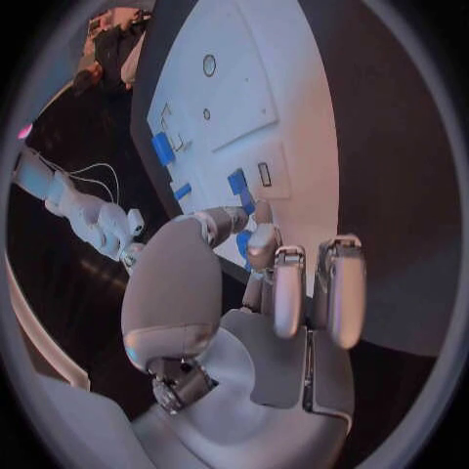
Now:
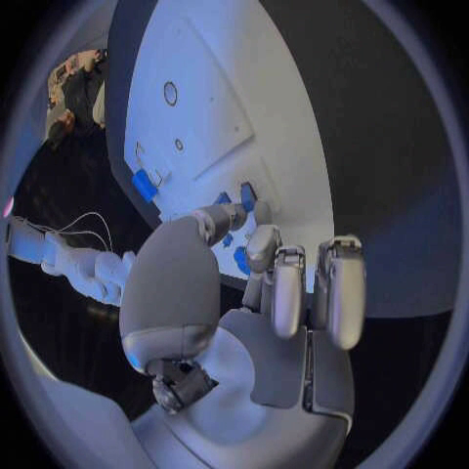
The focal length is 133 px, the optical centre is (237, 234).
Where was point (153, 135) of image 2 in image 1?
[183, 100]
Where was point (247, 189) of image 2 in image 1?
[263, 168]
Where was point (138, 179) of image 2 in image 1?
[157, 141]
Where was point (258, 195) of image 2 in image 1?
[271, 180]
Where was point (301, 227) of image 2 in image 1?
[306, 220]
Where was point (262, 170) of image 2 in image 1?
[279, 154]
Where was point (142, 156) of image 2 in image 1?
[167, 118]
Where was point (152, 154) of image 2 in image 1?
[178, 119]
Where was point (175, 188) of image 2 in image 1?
[193, 156]
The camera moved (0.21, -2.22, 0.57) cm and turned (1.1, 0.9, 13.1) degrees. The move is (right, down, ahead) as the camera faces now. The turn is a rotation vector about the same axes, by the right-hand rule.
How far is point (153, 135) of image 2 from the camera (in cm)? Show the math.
Match in image 1: (183, 100)
Lens distortion: too large to triangulate
Depth by eye: about 15.3 cm
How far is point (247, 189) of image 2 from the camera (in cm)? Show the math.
Match in image 1: (263, 168)
Lens distortion: too large to triangulate
Depth by eye: about 13.4 cm
